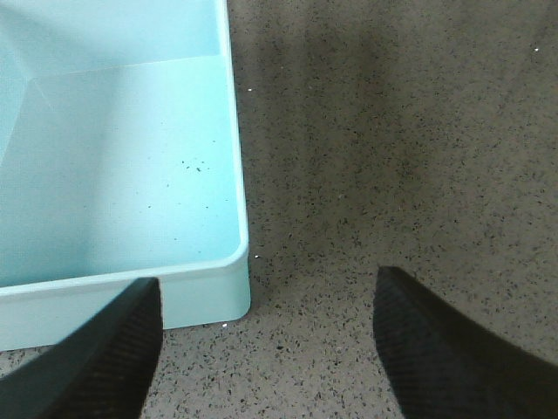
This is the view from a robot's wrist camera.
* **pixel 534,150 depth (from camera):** 36.9 centimeters
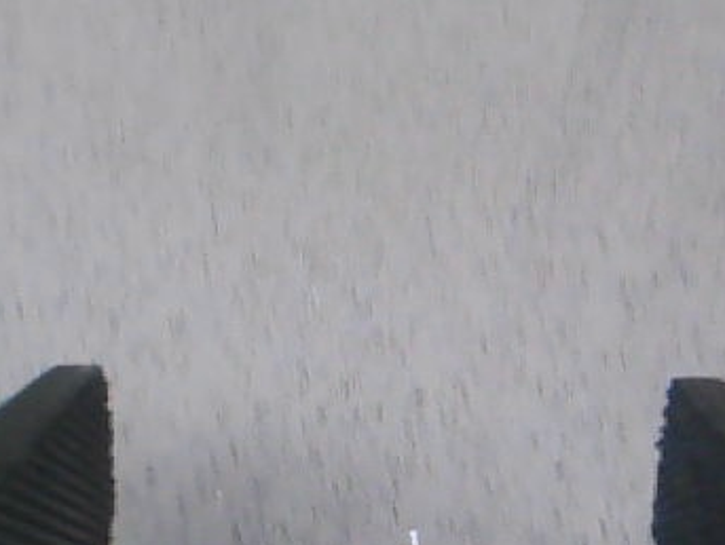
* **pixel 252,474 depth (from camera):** 29.1 centimeters
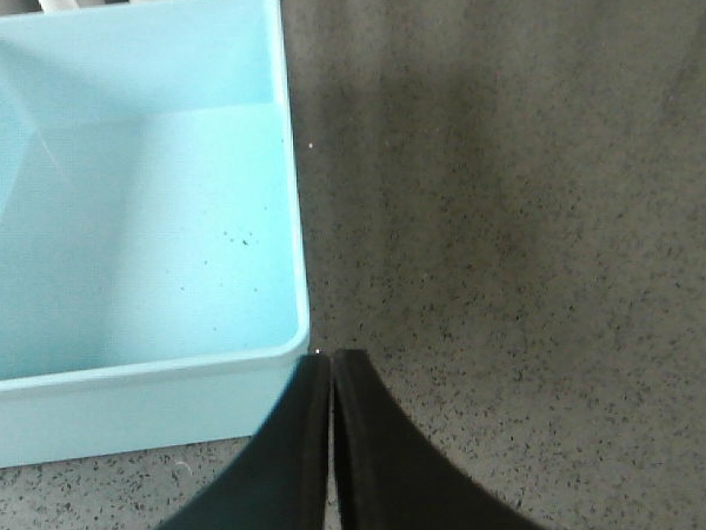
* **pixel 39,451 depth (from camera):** 29.6 centimeters
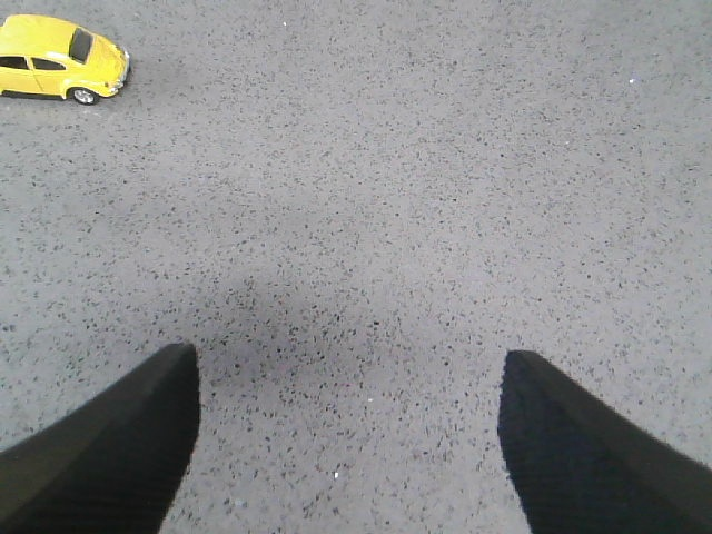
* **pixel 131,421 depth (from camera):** 8.5 centimeters
